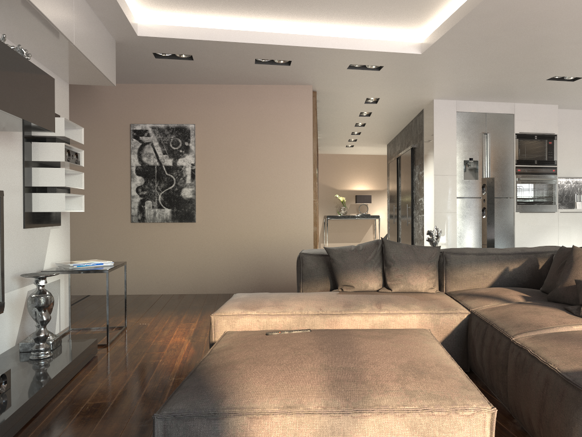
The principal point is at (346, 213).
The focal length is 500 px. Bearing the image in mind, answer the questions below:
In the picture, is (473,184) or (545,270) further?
(473,184)

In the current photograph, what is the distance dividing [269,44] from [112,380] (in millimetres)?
3061

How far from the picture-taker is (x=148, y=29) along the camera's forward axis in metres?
4.33

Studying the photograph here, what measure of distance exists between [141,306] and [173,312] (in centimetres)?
53

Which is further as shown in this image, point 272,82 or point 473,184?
point 473,184

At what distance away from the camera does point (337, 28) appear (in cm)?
466

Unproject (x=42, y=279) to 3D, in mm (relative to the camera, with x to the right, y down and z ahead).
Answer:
(-1944, 420, 3206)

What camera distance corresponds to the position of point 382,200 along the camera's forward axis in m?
13.6

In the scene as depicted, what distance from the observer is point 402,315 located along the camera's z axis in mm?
2981

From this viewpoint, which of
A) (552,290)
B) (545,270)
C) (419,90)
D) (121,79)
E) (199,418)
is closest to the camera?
(199,418)

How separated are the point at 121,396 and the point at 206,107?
401 cm

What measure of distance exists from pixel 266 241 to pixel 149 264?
55.6 inches

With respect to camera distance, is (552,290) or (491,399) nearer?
(491,399)

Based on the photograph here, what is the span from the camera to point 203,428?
4.92 ft

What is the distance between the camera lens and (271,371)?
1756 mm

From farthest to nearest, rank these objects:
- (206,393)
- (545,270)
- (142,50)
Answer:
1. (142,50)
2. (545,270)
3. (206,393)

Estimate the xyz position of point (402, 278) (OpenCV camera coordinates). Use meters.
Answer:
(0.38, 0.44, 3.42)

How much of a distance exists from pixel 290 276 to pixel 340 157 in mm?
7685

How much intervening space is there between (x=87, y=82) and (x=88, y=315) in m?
2.16

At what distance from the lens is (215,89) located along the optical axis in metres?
5.97

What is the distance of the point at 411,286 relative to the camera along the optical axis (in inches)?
135

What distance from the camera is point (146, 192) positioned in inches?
233

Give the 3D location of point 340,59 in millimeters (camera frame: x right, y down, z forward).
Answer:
(-57, -1540, 5002)
